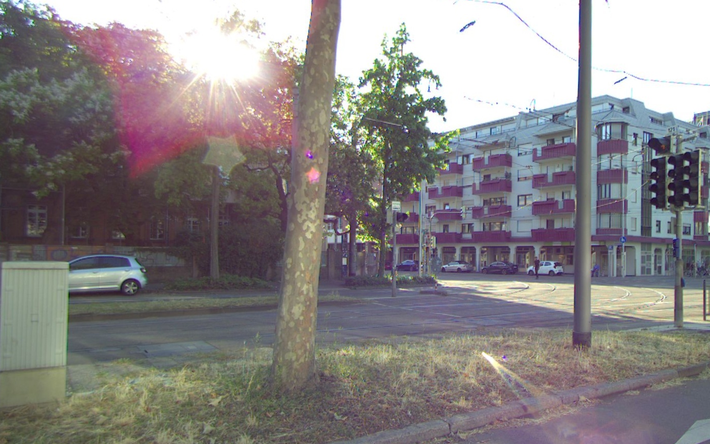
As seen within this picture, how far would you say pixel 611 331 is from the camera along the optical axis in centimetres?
828

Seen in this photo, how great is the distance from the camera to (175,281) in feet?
73.0

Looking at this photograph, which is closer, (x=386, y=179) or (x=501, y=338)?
(x=501, y=338)

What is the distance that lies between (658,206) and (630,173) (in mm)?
44476

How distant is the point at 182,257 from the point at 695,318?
910 inches

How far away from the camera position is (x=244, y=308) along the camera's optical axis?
550 inches

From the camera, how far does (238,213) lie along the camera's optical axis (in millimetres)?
43785

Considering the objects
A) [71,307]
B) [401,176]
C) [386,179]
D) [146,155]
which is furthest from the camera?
[146,155]

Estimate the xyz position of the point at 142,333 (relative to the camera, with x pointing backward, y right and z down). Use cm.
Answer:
(-982, -397, 203)

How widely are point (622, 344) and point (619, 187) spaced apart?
4495cm

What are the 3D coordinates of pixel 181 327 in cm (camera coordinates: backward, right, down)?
(-1052, -352, 207)

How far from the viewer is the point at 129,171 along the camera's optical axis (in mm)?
29880

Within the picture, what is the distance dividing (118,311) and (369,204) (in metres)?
20.0

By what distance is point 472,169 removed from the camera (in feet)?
200

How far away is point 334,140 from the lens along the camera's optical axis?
25.9 meters

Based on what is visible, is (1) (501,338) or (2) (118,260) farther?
(2) (118,260)

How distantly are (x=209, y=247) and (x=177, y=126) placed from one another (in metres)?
5.68

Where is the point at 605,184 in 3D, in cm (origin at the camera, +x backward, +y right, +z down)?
(-4702, 2433, -359)

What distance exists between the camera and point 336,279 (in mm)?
28354

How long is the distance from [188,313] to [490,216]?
49882 mm

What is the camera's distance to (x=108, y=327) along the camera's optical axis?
1071cm

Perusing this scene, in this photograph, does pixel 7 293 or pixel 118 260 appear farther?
pixel 118 260

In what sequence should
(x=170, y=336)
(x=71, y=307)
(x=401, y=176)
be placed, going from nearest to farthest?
(x=170, y=336) < (x=71, y=307) < (x=401, y=176)
